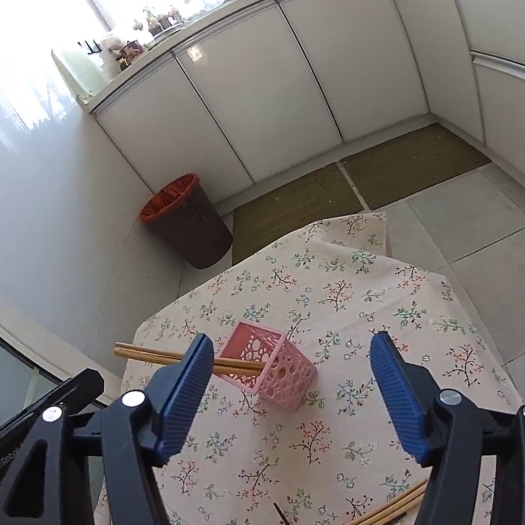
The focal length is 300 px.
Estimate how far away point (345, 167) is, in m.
1.180
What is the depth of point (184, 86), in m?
0.897
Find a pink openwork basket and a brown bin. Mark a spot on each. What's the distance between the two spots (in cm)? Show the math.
Pink openwork basket: pixel (288, 374), depth ≈ 33.1 cm
Brown bin: pixel (180, 213), depth ≈ 95.3 cm
Offset across the image ≈ 47.6 cm
Depth offset = 95.3 - 33.1 = 62.2 cm
Total distance = √(offset across the image² + depth offset²) = √(47.6² + 62.2²) = 78.3 cm
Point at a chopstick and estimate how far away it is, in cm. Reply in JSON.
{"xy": [415, 493], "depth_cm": 22.3}
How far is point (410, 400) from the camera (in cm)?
7.8
